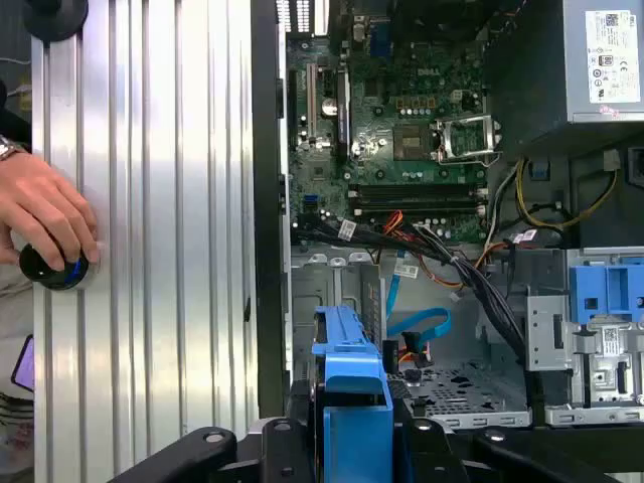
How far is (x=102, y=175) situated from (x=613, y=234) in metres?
0.58

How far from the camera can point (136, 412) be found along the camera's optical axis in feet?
1.55

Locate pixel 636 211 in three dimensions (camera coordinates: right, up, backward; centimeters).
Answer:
(30.7, 3.3, -38.3)

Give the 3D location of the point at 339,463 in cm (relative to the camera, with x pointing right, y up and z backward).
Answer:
(0.6, -6.1, -11.1)

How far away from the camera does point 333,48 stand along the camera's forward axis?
1.541 ft

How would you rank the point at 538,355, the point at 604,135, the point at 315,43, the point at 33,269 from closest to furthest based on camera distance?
the point at 538,355 → the point at 604,135 → the point at 33,269 → the point at 315,43

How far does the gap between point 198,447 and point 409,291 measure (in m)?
0.41

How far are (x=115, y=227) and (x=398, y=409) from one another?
45.2 cm

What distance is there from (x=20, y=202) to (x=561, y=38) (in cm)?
53.8

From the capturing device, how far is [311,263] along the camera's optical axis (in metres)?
0.32

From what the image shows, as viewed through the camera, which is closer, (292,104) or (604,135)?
(604,135)

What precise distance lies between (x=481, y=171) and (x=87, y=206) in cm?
46.3

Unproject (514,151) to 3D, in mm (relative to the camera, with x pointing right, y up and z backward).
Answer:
(208, 101, -423)

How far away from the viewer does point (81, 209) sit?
454 mm

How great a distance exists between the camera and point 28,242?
411 mm

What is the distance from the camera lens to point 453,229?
466 millimetres

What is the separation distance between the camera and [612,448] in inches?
12.24

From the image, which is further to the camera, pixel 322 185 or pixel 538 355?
pixel 322 185

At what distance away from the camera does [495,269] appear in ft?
1.43

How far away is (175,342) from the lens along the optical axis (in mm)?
477

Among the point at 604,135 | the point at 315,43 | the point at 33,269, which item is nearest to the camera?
the point at 604,135

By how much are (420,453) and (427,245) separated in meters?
0.33

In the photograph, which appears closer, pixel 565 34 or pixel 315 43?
pixel 565 34
